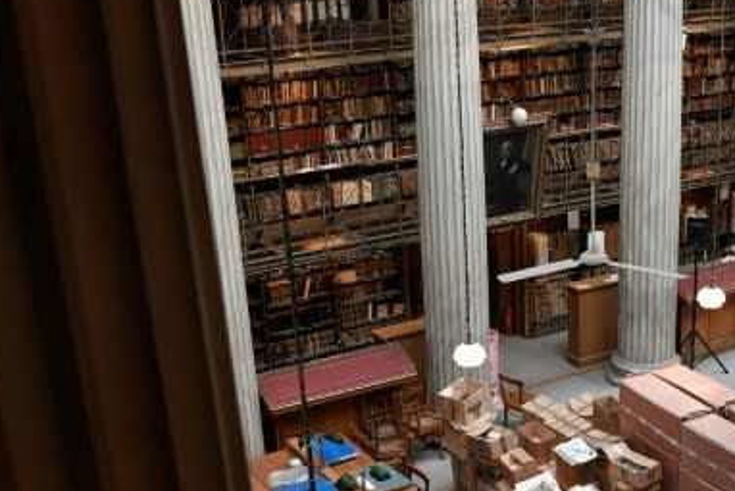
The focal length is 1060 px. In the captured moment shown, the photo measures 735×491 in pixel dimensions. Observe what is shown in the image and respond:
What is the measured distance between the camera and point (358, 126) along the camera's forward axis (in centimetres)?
1143

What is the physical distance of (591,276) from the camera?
11.8 metres

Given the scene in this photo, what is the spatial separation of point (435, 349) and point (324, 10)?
348cm

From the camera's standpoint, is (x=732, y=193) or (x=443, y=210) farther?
(x=732, y=193)

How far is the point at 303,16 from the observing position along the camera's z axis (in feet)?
34.8

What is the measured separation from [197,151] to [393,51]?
9491 millimetres

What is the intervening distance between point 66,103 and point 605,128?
1224 cm

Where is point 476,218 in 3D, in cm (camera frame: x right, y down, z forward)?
(102, -25, 990)

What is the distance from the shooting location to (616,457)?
814 cm

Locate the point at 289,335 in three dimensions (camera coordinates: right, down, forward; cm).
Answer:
(-83, 99, 1171)

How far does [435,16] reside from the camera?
30.3ft

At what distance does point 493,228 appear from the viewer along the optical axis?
1209cm

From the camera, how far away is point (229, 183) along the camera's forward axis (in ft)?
29.2

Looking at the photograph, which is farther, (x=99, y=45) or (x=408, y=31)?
(x=408, y=31)

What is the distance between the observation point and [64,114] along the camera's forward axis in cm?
116

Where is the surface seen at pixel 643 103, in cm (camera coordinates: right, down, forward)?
(272, -141, 1034)

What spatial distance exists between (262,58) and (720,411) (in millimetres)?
5277

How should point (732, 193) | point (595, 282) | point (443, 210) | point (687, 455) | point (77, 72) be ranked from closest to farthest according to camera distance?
point (77, 72), point (687, 455), point (443, 210), point (595, 282), point (732, 193)

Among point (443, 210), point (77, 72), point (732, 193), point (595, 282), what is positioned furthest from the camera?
point (732, 193)

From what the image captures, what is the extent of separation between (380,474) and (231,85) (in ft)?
14.9

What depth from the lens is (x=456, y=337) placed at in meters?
10.1

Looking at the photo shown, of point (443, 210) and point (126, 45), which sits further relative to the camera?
point (443, 210)

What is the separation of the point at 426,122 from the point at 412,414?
9.38ft
